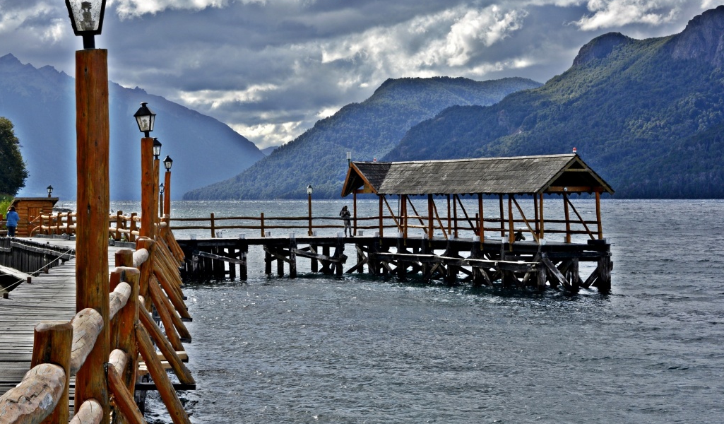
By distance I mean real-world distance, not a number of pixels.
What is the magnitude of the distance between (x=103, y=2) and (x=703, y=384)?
1507 cm

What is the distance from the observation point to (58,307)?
12.3 metres

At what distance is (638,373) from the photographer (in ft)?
57.3

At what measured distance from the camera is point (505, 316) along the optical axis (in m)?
25.0

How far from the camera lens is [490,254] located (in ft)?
114

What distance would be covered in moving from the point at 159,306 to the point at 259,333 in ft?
31.8

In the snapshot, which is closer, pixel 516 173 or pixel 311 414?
pixel 311 414

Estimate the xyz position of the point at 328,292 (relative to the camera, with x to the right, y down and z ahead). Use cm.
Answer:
(-135, 331, 3195)

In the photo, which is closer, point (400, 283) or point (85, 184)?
point (85, 184)

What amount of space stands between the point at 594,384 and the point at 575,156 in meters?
15.1

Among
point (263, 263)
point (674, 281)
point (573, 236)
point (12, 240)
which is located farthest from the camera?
point (573, 236)

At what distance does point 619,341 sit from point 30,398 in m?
19.8

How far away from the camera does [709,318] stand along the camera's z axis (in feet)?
84.9

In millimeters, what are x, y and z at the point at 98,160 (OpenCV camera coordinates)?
(-2004, -390, 6004)

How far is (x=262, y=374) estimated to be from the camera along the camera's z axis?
17462 millimetres

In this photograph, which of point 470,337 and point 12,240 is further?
point 12,240

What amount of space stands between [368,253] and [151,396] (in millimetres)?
23006

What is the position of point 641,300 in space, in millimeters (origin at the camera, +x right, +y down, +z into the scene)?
(10854, 3443, 29839)

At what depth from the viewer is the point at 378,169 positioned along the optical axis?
39.9m

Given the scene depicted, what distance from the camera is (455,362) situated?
61.0 ft

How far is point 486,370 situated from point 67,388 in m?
14.5

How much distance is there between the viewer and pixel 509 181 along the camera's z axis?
31809 millimetres

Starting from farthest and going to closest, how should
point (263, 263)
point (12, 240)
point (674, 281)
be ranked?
point (263, 263) > point (674, 281) > point (12, 240)
